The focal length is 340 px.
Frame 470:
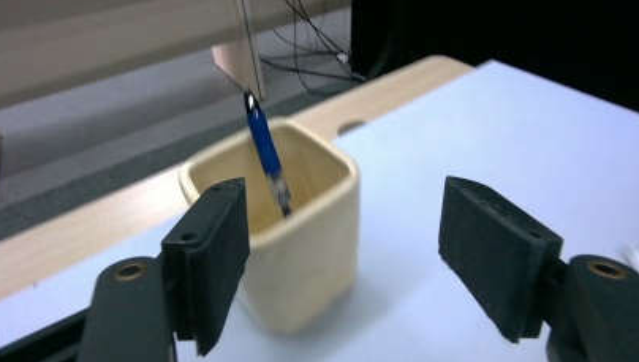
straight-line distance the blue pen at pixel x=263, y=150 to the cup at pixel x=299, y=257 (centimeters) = 8.0
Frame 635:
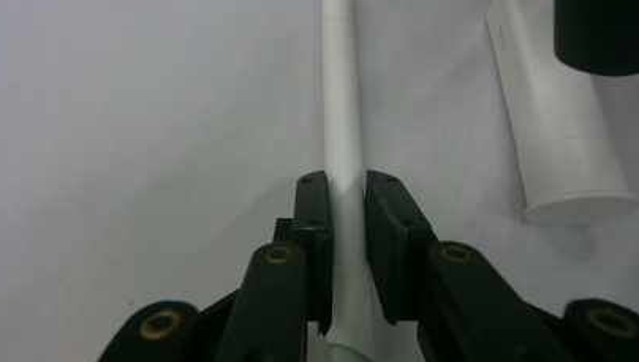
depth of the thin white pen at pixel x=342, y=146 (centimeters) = 10.2
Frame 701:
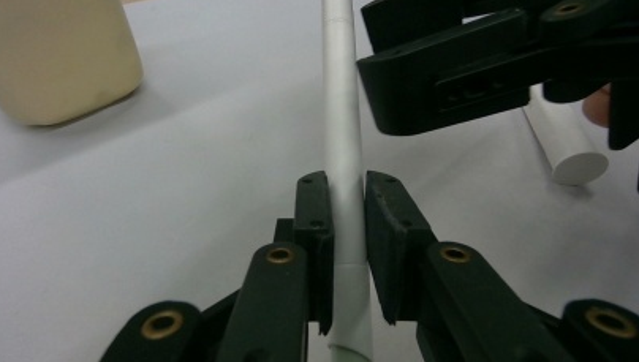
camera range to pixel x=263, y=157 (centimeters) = 21.3
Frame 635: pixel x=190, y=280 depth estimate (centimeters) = 10.9
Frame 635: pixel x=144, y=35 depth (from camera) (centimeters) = 14.7
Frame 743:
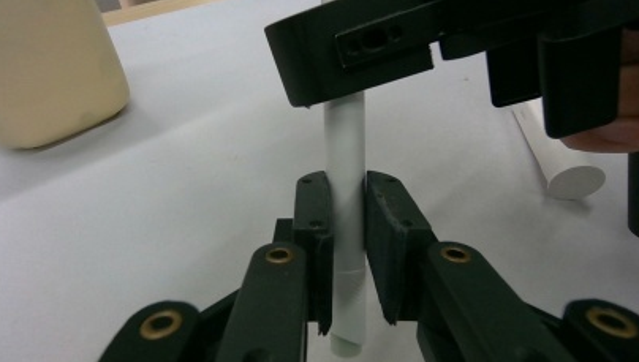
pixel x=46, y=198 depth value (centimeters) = 19.0
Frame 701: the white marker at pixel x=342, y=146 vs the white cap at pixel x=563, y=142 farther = white cap
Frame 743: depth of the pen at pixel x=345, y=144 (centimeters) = 9.1
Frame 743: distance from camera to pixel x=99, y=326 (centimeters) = 14.6
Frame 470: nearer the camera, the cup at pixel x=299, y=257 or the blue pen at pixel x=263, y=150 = cup
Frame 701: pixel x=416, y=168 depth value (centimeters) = 21.6
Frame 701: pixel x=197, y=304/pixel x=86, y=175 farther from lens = pixel x=86, y=175
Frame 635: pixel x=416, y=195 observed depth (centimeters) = 11.9
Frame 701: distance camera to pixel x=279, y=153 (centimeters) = 21.6
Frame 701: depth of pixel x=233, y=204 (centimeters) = 18.8
